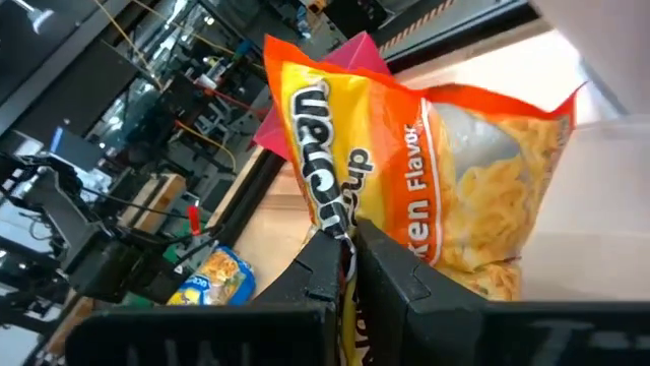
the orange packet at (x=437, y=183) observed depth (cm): 10.7
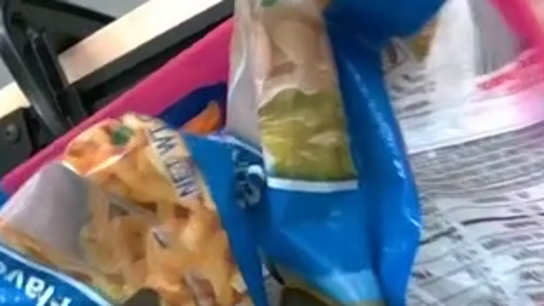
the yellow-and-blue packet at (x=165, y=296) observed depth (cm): 10.1
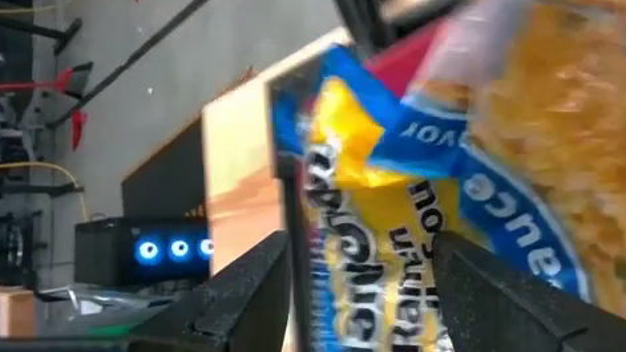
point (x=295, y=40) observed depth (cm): 154.2
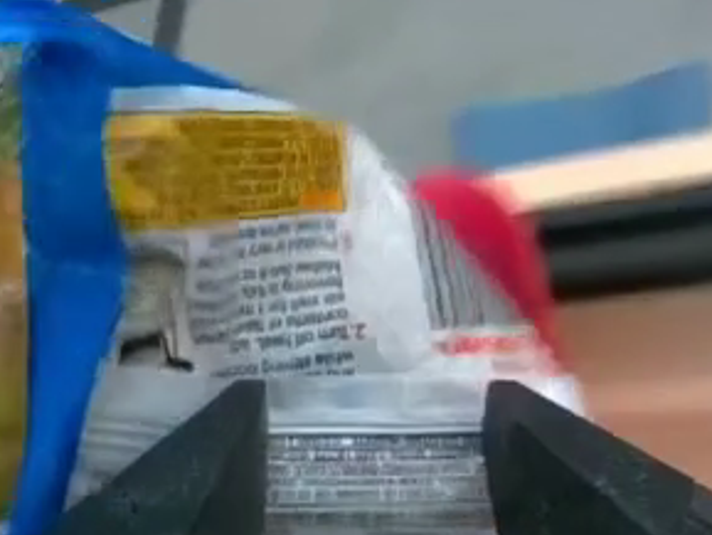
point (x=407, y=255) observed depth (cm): 11.2
